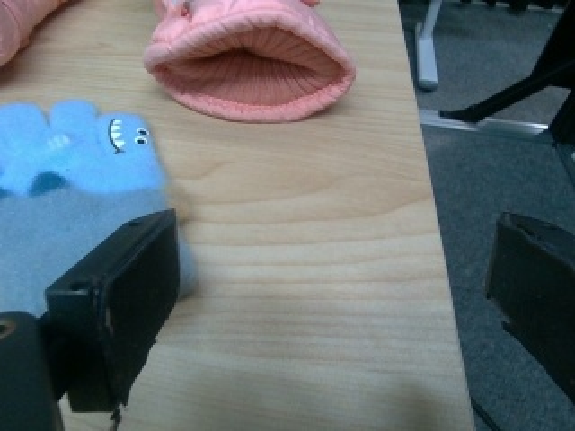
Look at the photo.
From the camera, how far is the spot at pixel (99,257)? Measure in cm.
7.1 cm

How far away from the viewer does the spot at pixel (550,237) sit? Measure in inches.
3.1 in

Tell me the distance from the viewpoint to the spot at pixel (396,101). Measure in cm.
21.3 cm

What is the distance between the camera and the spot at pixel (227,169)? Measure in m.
0.172 m

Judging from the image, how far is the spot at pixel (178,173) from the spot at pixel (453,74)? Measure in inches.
60.4 in

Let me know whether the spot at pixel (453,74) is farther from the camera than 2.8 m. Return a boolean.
False

